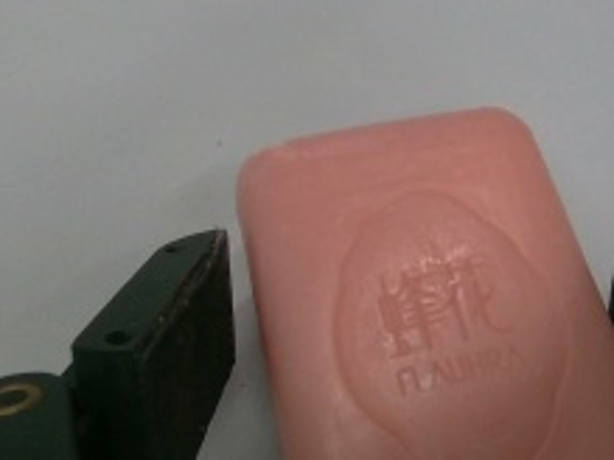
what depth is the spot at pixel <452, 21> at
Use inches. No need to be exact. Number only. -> 6
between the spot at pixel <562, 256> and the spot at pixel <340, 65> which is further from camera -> spot at pixel <340, 65>
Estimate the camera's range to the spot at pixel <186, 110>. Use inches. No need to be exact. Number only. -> 5
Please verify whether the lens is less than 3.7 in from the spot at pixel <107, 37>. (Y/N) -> N
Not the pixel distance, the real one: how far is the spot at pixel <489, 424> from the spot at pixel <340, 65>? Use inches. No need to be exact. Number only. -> 4
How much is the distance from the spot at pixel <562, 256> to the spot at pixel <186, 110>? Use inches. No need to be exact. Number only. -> 3
